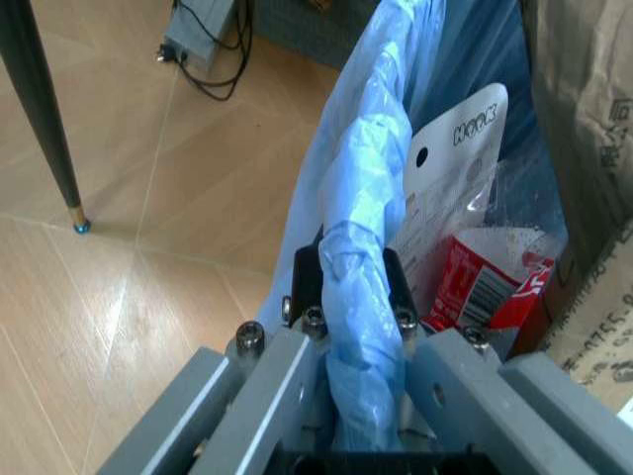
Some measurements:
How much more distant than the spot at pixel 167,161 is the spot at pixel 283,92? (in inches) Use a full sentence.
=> The depth of the spot at pixel 283,92 exceeds that of the spot at pixel 167,161 by 6.8 inches.
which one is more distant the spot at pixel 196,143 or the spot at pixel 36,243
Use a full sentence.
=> Checking the spot at pixel 196,143 against the spot at pixel 36,243, the farther from the camera turns out to be the spot at pixel 196,143.
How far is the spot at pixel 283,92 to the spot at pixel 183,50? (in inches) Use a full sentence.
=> The straight-line distance between the spot at pixel 283,92 and the spot at pixel 183,50 is 12.5 inches.
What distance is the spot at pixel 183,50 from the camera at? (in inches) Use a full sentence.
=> The range from the camera to the spot at pixel 183,50 is 38.4 inches.
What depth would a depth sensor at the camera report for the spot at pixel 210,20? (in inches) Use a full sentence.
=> From the lens, the spot at pixel 210,20 is about 39.6 inches away.
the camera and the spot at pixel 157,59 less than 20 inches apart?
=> No.
